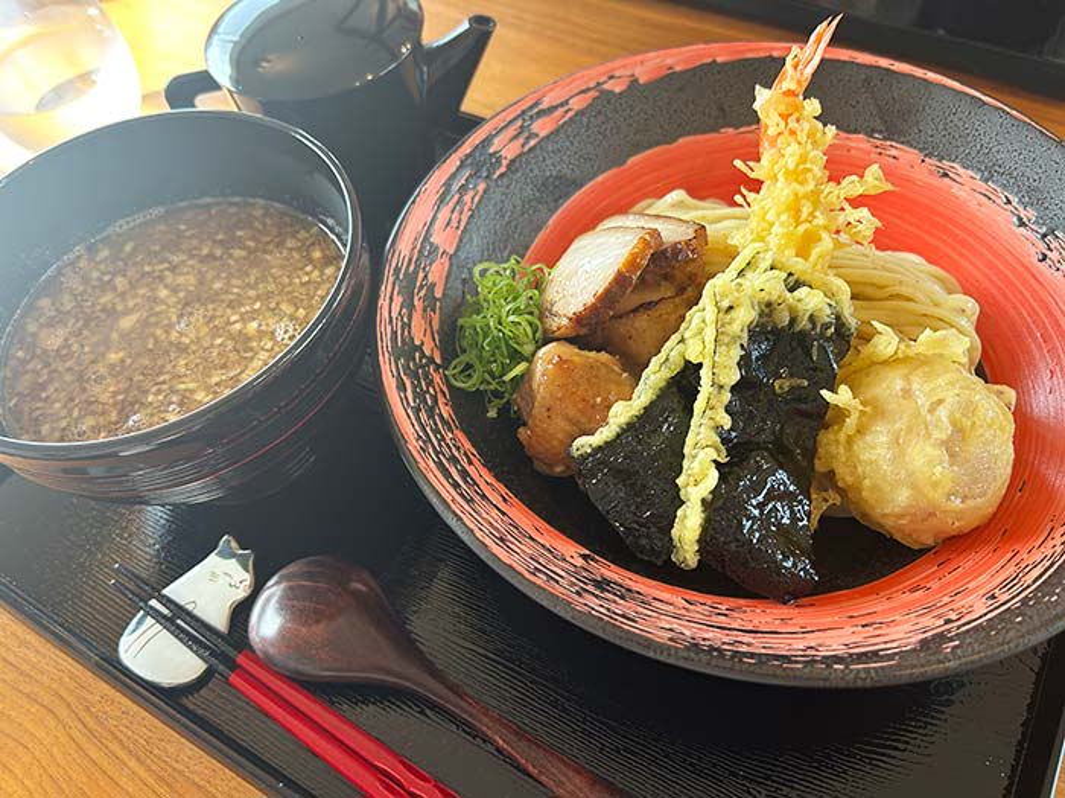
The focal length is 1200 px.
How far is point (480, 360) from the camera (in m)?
0.38
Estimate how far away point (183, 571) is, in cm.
37.5
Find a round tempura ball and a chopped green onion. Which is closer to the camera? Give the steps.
Round tempura ball: pixel (918, 439), depth ≈ 33.6 cm
Chopped green onion: pixel (498, 331), depth ≈ 37.6 cm
Depths: 33.6 < 37.6
Closer to the camera: round tempura ball
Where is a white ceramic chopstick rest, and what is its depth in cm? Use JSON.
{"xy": [198, 599], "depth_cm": 36.2}
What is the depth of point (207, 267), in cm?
38.8
